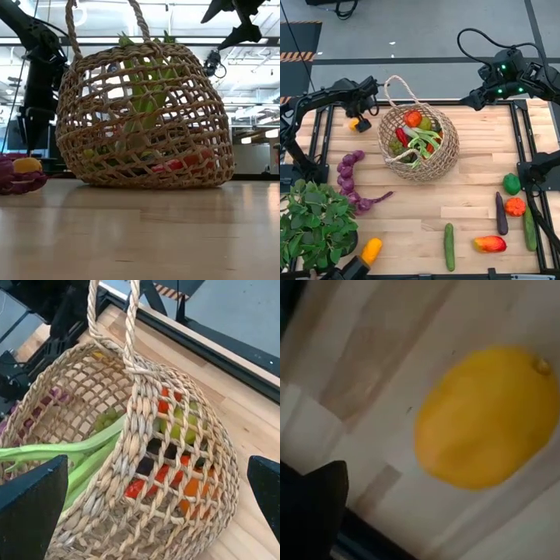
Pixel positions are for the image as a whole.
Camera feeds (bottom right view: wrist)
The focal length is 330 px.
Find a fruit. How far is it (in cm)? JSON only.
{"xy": [488, 418], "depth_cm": 12.6}
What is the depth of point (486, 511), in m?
0.202
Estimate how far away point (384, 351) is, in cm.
17.4
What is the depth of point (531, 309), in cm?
14.9
